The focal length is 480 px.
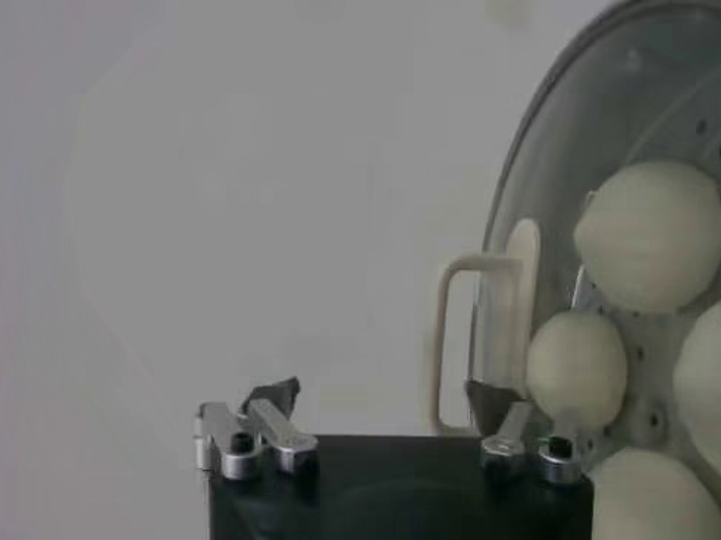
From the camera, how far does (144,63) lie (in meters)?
0.541

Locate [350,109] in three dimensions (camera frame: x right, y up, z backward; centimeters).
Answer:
(-1.2, 18.8, -56.6)

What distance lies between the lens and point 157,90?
1.784 ft

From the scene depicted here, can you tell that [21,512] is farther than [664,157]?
Yes

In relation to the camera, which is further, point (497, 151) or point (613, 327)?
point (497, 151)

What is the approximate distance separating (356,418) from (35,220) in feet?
1.382

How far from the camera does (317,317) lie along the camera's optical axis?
0.568 metres

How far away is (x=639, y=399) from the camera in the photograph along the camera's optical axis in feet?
0.868

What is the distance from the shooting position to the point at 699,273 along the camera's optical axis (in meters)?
0.219

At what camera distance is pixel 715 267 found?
0.732ft

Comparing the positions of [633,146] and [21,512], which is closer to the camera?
[633,146]

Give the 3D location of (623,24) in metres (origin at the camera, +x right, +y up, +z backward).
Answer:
(0.115, 0.108, -0.208)

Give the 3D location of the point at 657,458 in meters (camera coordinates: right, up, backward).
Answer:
(0.144, -0.091, -0.229)

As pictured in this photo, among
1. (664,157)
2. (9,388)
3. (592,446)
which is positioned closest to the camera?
(664,157)

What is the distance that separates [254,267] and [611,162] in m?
0.400

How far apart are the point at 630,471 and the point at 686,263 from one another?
10.1 centimetres

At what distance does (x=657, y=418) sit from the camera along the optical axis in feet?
0.839

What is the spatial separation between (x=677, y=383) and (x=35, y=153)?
2.028ft

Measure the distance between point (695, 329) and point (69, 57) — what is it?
62.5 centimetres

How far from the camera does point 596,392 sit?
263 mm

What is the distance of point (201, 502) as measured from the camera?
1.821 feet

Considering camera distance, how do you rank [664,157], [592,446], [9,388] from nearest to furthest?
[664,157] < [592,446] < [9,388]

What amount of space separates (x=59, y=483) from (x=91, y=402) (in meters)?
0.096
